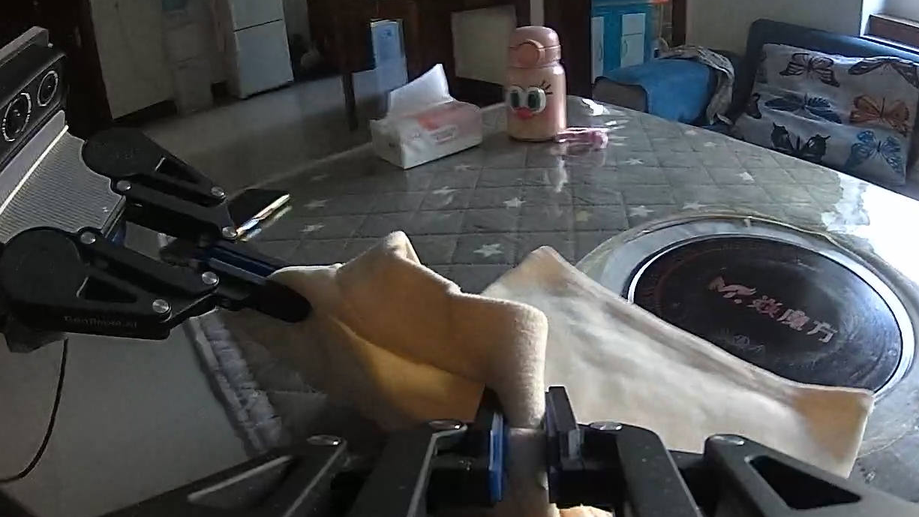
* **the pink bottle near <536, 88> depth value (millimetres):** 711
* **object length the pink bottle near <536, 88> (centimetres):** 16
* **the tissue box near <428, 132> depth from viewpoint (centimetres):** 69
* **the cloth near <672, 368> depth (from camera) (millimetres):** 363
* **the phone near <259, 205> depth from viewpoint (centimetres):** 60
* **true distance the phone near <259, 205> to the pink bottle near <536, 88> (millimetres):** 382
